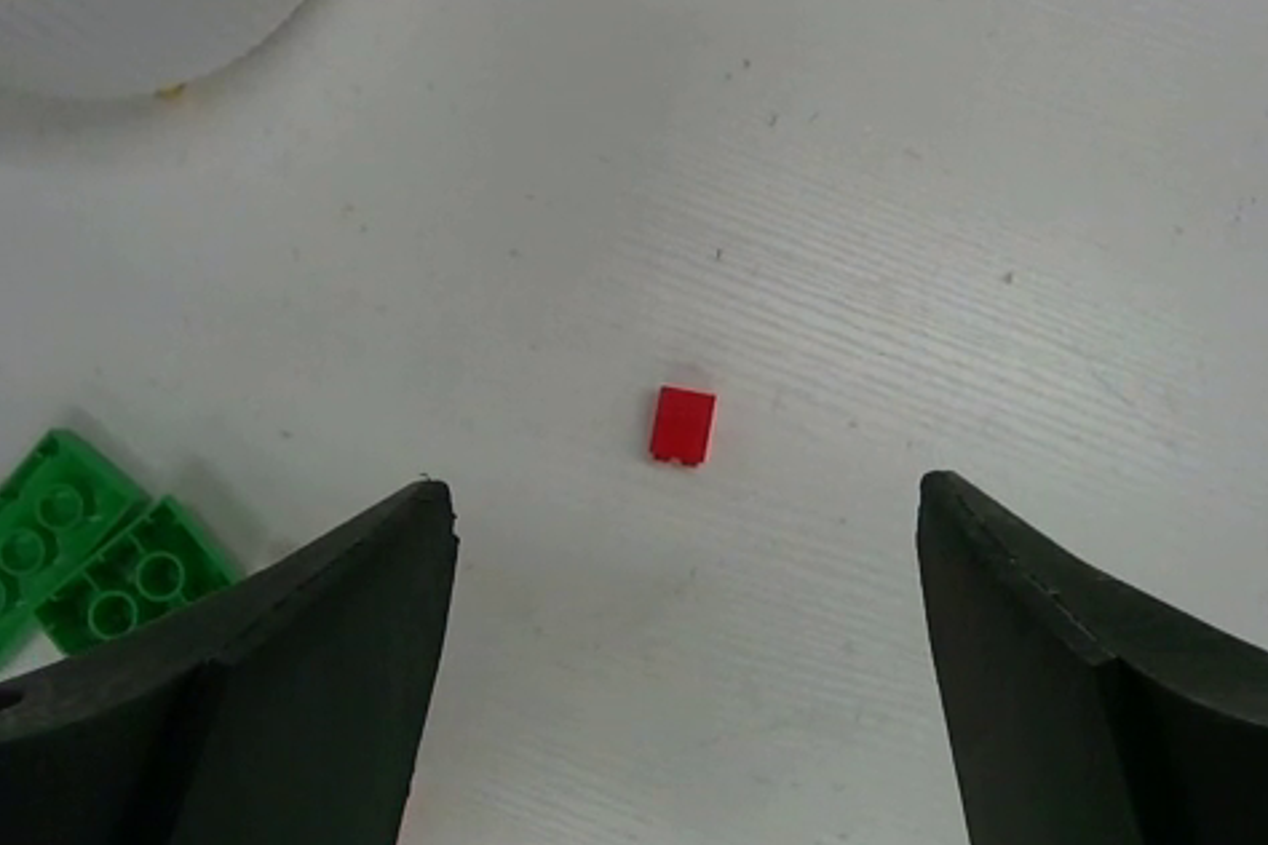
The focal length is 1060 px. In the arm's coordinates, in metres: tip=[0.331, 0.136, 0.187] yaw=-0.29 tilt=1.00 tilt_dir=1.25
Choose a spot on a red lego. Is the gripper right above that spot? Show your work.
Red lego: pixel (683, 410)
Where the gripper would land: (683, 501)
Gap right in the picture ≈ 0.000 m
Gap up in the picture ≈ 0.025 m
Picture right, in the arm's axes = (cos(yaw), sin(yaw)) = (cos(-0.29), sin(-0.29)) = (0.958, -0.286)
Picture up, in the arm's axes = (-sin(yaw), cos(yaw)) = (0.286, 0.958)
Move = gap right × picture right + gap up × picture up = 0.000 × (0.958, -0.286) + 0.025 × (0.286, 0.958) = (0.007, 0.024) m
Target = tip + move = (0.331, 0.136) + (0.007, 0.024) = (0.338, 0.160) m
Length of the move = √(0.007² + 0.024²) = 0.025 m
Lined up (within 0.02 m)? 0.025 ≥ 0.02, so no
